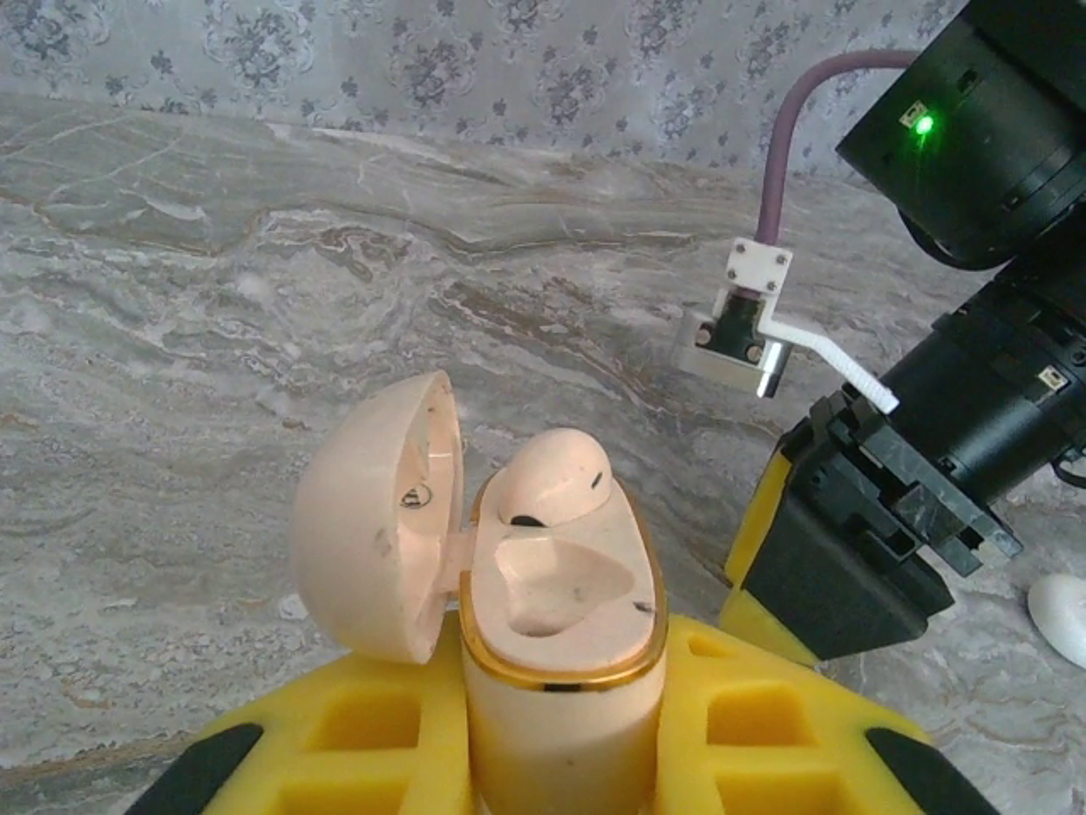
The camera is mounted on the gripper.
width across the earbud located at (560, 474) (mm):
15
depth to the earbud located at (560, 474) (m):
0.09
